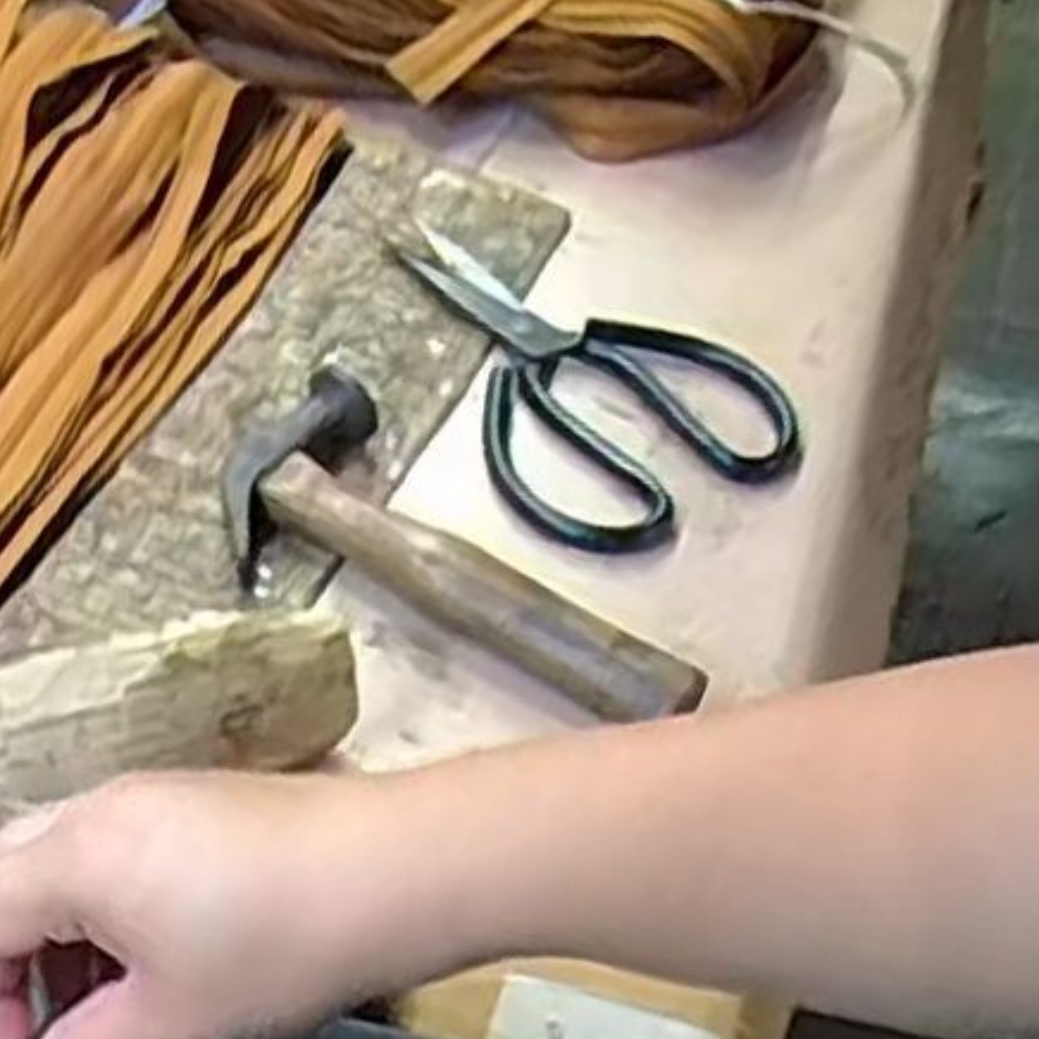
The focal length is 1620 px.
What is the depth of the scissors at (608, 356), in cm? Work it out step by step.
Opposite edges: (392, 255), (799, 419)
Real size across the line of sight ≈ 18.5 cm
Size in pixels = sqrt((799 - 392)^2 + (419 - 255)^2) = 439 px
Distance = focal length * real size / size in pixels = 1620 * 18.5 / 439 = 68.3 cm
